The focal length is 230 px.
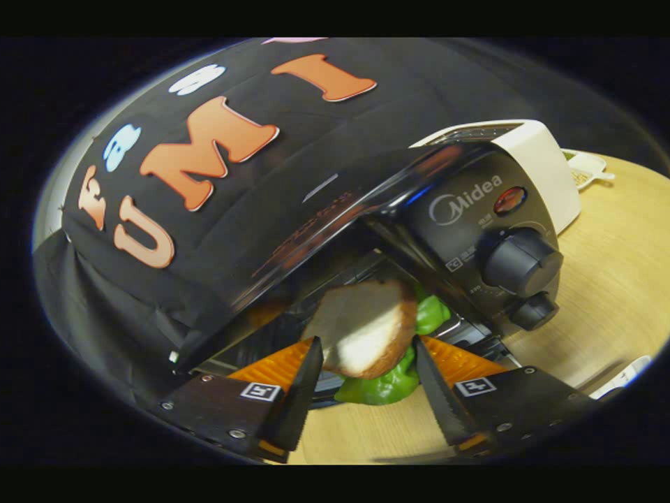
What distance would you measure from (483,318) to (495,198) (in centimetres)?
8.5

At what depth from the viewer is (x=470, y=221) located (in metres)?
0.077

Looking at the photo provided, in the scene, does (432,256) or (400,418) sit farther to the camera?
(400,418)

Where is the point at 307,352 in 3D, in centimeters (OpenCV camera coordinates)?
(-1.7, 6.5, 11.8)

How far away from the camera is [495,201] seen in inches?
2.87

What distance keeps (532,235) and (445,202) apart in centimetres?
4.9

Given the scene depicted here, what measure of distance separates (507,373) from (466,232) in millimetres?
72

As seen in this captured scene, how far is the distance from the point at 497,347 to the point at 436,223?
5.55 inches

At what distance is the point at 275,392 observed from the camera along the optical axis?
0.230 ft

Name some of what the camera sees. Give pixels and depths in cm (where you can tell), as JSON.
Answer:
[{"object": "small white dish", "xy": [585, 171]}, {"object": "toaster oven", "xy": [470, 209], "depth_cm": 7.5}, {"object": "light wooden table", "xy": [616, 279]}, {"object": "sandwich", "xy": [365, 321]}]

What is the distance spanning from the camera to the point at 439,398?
0.072 meters

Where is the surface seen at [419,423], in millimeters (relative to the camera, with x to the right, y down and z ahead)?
(72, 186, 145)

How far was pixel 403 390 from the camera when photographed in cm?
11.5

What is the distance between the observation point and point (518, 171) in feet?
0.215

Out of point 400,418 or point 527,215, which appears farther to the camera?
point 400,418

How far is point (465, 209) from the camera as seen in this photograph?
7.5 cm

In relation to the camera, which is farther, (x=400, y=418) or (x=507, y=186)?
(x=400, y=418)

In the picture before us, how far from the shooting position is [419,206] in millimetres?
74
